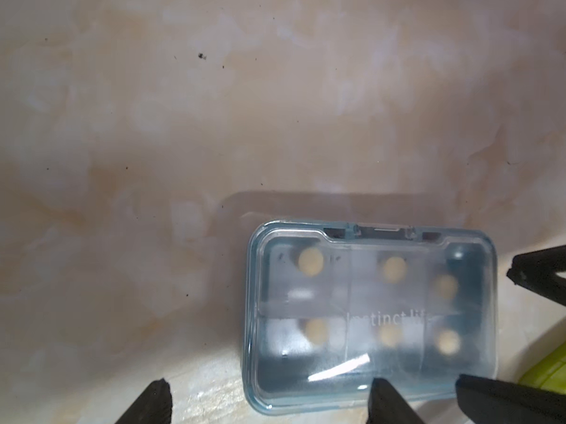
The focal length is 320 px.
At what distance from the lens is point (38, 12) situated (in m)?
0.110

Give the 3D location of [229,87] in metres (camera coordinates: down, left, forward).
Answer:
(-0.048, 0.023, 0.131)

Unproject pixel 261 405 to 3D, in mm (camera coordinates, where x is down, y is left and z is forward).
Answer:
(69, 9, 118)

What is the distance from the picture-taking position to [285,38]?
0.457 feet

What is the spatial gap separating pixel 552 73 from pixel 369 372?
183 millimetres

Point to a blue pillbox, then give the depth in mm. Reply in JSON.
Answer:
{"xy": [367, 323], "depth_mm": 138}

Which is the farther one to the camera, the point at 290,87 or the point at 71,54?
the point at 290,87

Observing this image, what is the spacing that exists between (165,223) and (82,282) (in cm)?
3.7

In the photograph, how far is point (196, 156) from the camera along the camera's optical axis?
12.7 centimetres

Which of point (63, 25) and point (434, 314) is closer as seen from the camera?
point (63, 25)

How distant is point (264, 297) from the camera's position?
0.122 meters

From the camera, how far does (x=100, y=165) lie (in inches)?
4.58

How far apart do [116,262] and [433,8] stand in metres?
0.182

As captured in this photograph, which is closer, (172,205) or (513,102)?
(172,205)

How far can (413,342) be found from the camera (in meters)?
0.145

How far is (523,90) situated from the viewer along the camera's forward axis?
7.17 inches

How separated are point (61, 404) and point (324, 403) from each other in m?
0.101

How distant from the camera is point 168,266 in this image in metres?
0.124
